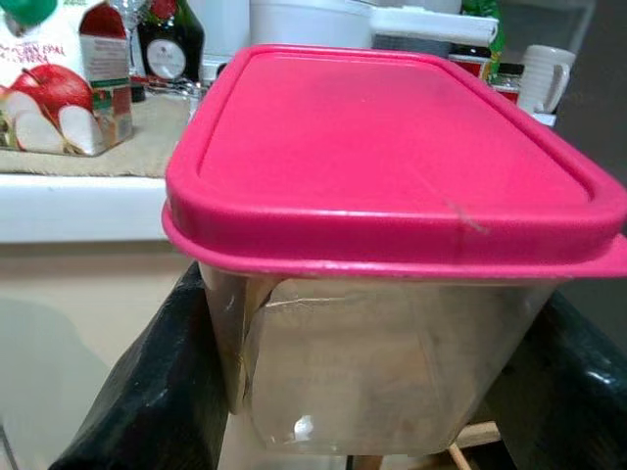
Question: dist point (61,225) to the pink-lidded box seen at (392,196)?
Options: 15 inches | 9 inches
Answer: 9 inches

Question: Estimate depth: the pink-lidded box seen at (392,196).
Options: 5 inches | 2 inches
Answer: 2 inches

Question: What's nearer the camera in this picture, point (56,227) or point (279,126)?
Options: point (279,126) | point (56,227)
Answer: point (279,126)

